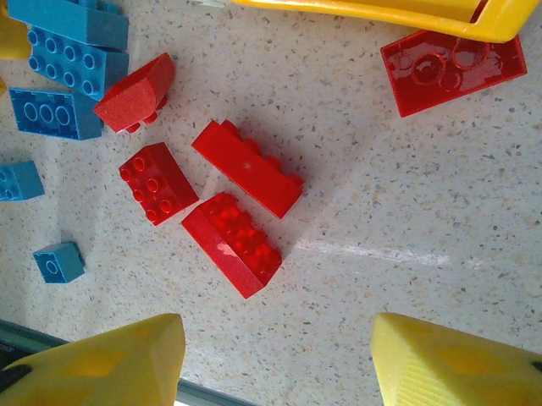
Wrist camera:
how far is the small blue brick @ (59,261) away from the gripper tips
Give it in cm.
26.9 cm
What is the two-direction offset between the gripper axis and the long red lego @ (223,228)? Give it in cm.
3.2 cm left, 3.0 cm down
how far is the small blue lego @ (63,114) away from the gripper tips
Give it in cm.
22.6 cm
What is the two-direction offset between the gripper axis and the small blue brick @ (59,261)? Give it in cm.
18.7 cm left, 9.8 cm down
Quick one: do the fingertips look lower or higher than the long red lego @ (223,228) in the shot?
lower
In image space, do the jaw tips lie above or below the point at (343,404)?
above
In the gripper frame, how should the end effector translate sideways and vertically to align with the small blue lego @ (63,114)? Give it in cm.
15.0 cm left, 2.8 cm up
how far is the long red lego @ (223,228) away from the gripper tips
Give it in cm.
11.6 cm
